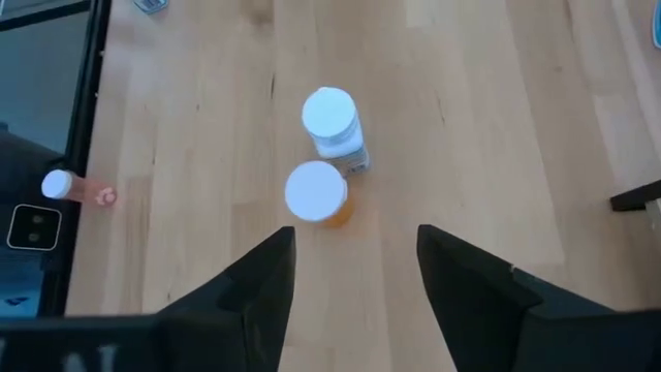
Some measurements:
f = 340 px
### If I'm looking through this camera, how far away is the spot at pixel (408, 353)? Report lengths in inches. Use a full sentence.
The camera sees the spot at pixel (408, 353) at a depth of 10.3 in.

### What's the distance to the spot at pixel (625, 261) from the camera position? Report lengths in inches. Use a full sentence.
The spot at pixel (625, 261) appears at a camera distance of 9.7 in.

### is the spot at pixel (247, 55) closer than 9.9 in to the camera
no

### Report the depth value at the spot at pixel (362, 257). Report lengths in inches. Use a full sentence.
From where the picture was taken, the spot at pixel (362, 257) is about 11.4 in away.

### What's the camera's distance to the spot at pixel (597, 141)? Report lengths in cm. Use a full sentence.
Seen from the camera, the spot at pixel (597, 141) lies at a depth of 27.1 cm.

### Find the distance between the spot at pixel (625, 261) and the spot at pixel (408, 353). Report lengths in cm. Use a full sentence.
The straight-line distance between the spot at pixel (625, 261) and the spot at pixel (408, 353) is 17.5 cm.

